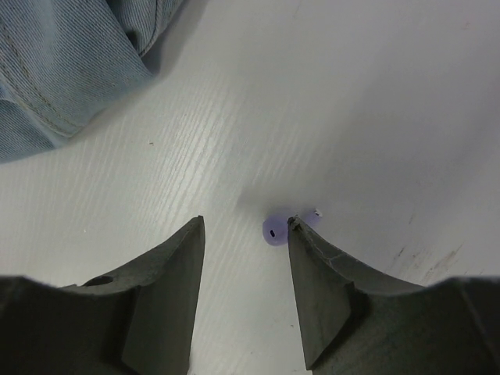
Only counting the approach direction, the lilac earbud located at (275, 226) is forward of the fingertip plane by 0.9 cm.
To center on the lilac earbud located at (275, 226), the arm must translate right.
